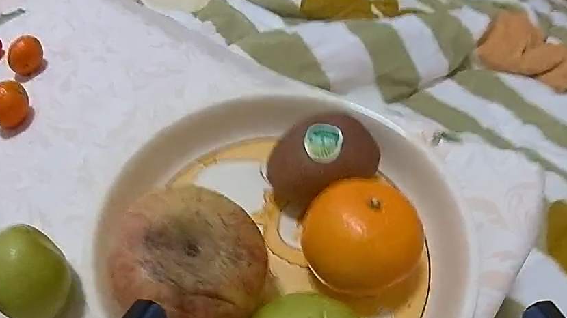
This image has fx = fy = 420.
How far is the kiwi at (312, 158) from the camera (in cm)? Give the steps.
Physical size ≈ 6.1 cm
Edges: (266, 177), (371, 134)
Size in the image = √((371 − 266)² + (177 − 134)²) = 113 px
Depth = focal length × physical size / size in the image = 420 × 6.1 / 113 = 22.7 cm
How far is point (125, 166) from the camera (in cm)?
20.9
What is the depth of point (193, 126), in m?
0.241
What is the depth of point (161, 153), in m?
0.229
